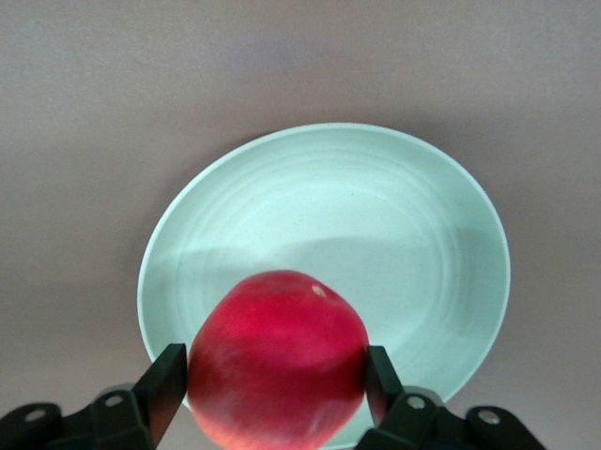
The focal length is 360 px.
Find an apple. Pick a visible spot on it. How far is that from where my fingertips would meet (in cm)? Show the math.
Where the fingertips would meet: pixel (278, 358), depth ≈ 16.4 cm
Apple: pixel (279, 367), depth ≈ 13.3 cm
Forward = object depth - fingertip depth = 13.3 - 16.4 = -3.1 cm
Right of the fingertips ≈ 0.2 cm
Down from the fingertips ≈ -0.8 cm
Distance = √(forward² + right² + down²) = √((-3.1)² + 0.2² + (-0.8)²) = 3.2 cm
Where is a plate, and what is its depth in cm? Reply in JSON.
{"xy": [376, 217], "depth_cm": 22.6}
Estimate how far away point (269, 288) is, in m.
0.151
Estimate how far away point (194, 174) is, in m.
0.214
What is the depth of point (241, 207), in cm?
21.4
